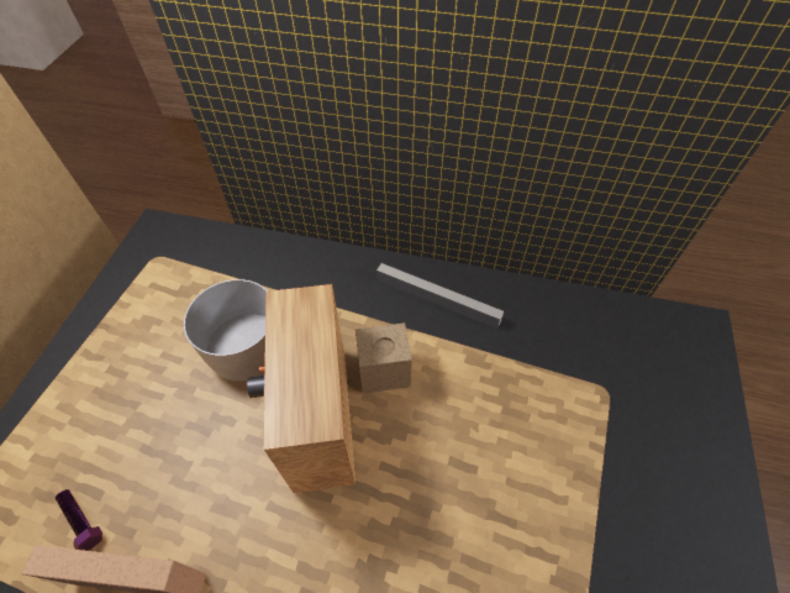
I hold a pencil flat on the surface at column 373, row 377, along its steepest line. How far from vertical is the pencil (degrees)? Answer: 0 deg.
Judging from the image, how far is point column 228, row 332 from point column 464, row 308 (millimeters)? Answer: 329 millimeters.
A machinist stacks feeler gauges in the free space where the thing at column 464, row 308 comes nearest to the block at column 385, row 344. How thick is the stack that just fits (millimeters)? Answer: 92 millimeters.
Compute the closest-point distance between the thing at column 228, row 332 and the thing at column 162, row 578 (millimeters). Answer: 215 millimeters.
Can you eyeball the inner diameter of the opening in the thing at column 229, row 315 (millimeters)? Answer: 109 millimeters.
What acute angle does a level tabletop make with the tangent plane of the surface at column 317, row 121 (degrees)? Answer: 90 deg.
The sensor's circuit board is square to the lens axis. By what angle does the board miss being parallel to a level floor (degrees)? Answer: 35 deg.
